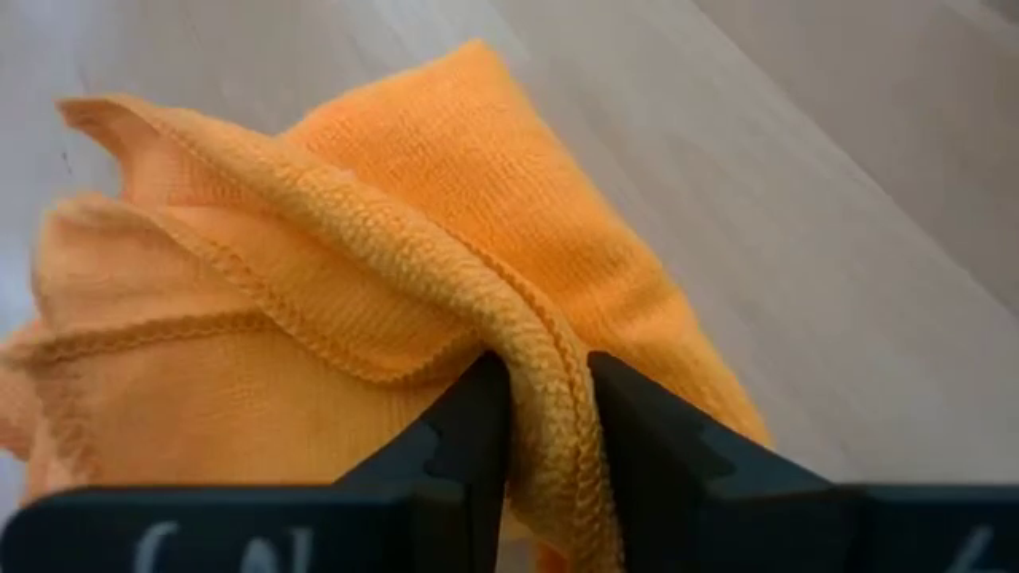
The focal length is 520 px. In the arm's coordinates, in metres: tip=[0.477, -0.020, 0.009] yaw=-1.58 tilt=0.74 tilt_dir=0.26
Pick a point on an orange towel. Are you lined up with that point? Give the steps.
Orange towel: pixel (540, 341)
Going straight down, the gripper lands at: (561, 374)
Gap right in the image: about -0.001 m
Gap up in the image: about 0.002 m
Image right, in the arm's axes = (cos(yaw), sin(yaw)) = (cos(-1.58), sin(-1.58)) = (-0.009, -1.000)
Image up, in the arm's axes = (-sin(yaw), cos(yaw)) = (1.000, -0.009)
Move = gap right * image right + gap up * image up = -0.001 * (-0.009, -1.000) + 0.002 * (1.000, -0.009) = (0.002, 0.001) m
Goal = tip + move = (0.477, -0.020) + (0.002, 0.001) = (0.479, -0.019) m
Length of the move = sqrt(0.002^2 + 0.001^2) = 0.002 m
Lined up (within 0.02 m)? 0.002 < 0.02, so yes
